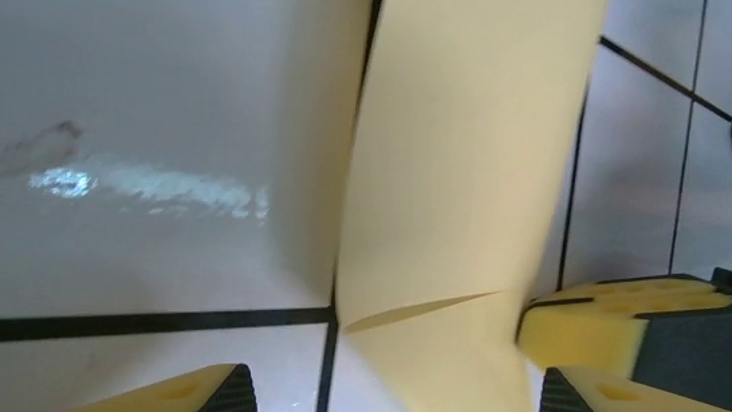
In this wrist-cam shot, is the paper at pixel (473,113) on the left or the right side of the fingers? Right
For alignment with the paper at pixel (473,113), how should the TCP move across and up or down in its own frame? 2.1 cm to the right, then 2.7 cm up
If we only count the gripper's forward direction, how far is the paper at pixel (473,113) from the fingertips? 7.4 cm
